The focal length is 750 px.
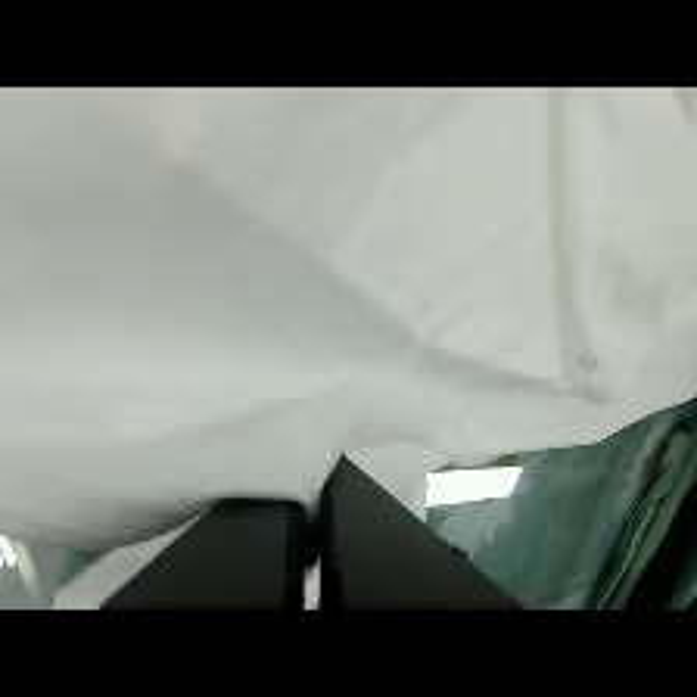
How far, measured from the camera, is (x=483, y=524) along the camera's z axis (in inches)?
18.27

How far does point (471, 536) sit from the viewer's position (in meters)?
0.458

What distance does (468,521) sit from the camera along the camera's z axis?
446mm
